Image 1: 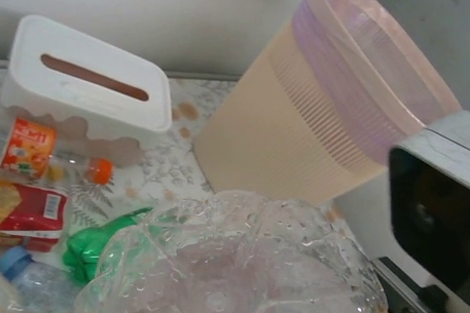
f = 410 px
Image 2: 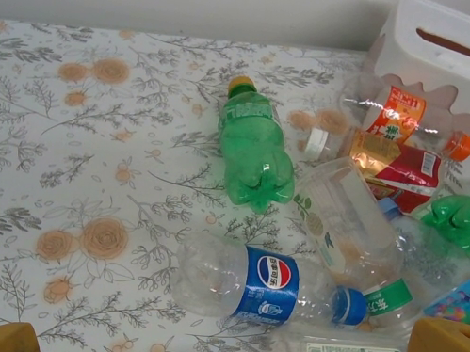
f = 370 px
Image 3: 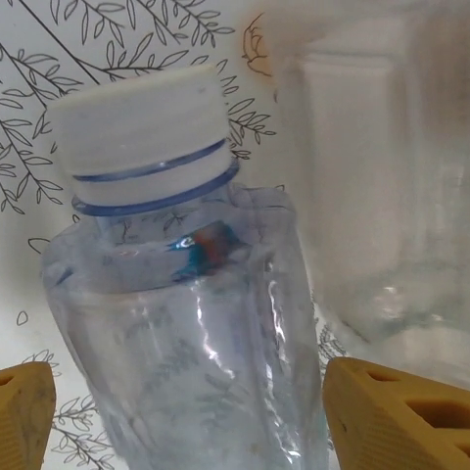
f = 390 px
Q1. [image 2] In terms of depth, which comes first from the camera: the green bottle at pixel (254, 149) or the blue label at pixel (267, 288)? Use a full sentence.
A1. Of the green bottle at pixel (254, 149) and the blue label at pixel (267, 288), the one in front from the camera's view is the blue label.

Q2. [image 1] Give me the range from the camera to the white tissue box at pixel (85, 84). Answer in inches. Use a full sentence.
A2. The white tissue box at pixel (85, 84) is at a depth of 18.2 in.

